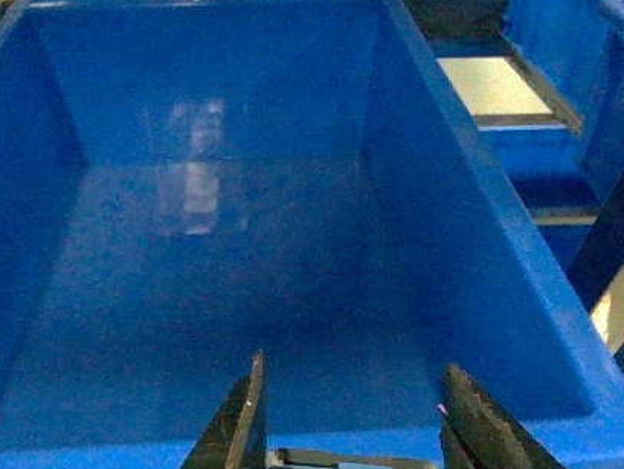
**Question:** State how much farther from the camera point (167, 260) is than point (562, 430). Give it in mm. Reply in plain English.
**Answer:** Relative to point (562, 430), point (167, 260) is further back by 335 mm.

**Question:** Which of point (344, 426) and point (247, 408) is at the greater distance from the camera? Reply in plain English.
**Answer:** Of point (344, 426) and point (247, 408), the one sitting further away is point (344, 426).

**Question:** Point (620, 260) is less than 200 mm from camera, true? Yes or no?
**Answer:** No.

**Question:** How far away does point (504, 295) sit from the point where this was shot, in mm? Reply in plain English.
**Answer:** Measured from the camera, point (504, 295) is 312 mm away.

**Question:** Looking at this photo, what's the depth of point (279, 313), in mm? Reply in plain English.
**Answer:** The distance from the camera to point (279, 313) is 506 mm.

